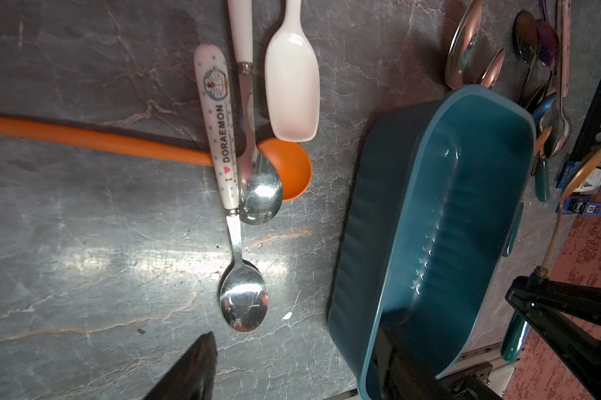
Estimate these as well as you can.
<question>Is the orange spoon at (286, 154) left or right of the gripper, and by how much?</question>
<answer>left: 0.3 inches</answer>
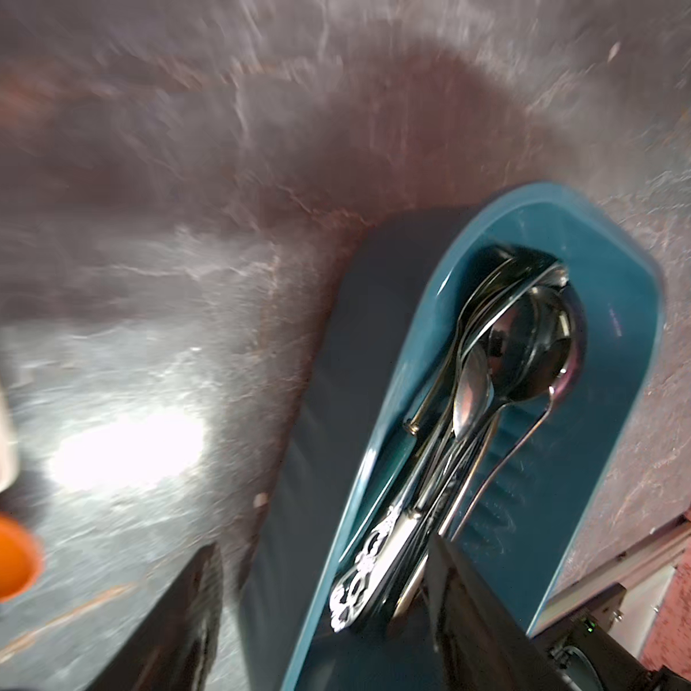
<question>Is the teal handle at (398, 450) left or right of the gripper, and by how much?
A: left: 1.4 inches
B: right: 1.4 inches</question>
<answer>B</answer>
